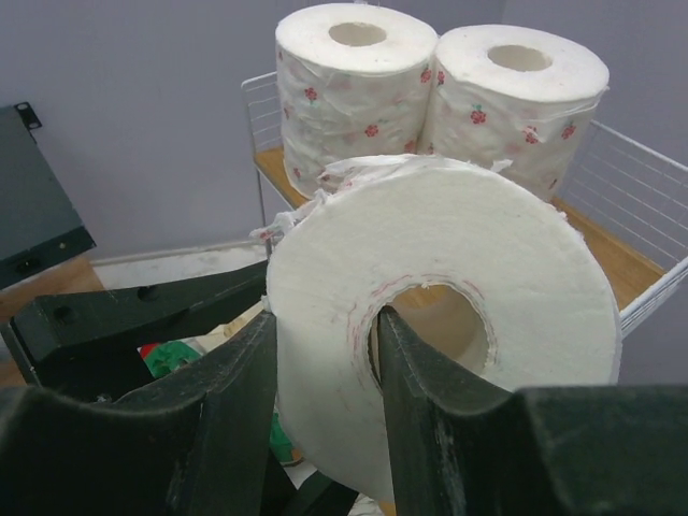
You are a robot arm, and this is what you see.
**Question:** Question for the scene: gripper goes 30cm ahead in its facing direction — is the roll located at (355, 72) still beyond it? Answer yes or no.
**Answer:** no

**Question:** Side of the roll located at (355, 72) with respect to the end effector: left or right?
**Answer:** right

